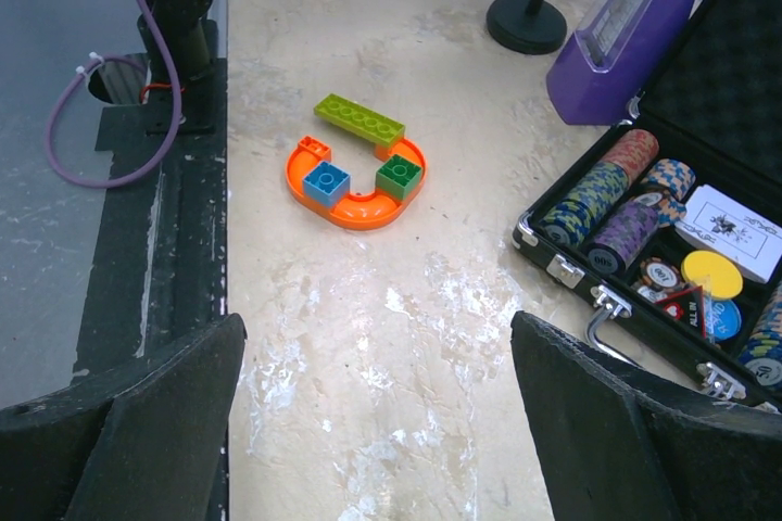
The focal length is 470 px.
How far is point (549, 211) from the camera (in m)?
0.436
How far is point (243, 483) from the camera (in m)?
0.325
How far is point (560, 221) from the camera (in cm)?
40.7
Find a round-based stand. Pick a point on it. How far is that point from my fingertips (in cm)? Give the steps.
Where the fingertips would meet: pixel (374, 350), depth ≈ 14.8 cm
Round-based stand: pixel (526, 24), depth ≈ 62.3 cm
Ahead = object depth - fingertip depth = 62.3 - 14.8 = 47.5 cm
Right of the fingertips ≈ 19.6 cm
Down from the fingertips ≈ -34.9 cm
Distance = √(ahead² + right² + down²) = √(47.5² + 19.6² + (-34.9)²) = 62.1 cm
